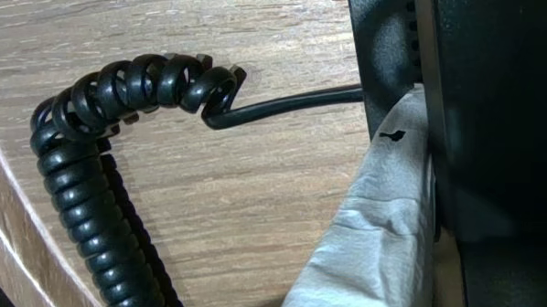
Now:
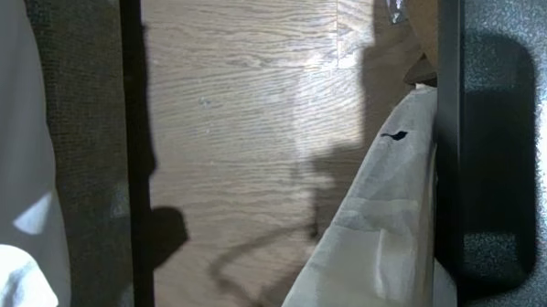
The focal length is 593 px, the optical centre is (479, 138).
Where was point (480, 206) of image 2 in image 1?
moved
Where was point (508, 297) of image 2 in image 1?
moved
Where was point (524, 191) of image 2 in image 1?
moved
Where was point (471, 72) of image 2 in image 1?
moved
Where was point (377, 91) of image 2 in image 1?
hidden
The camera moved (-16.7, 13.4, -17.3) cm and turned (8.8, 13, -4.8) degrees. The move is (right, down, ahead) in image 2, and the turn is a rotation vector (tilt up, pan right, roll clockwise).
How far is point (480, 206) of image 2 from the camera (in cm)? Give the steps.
Same point in image 1: it moved, so can't triangulate
Depth: about 9.4 cm
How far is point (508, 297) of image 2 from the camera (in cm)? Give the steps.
Same point in image 1: it moved, so can't triangulate
Depth: about 9.3 cm
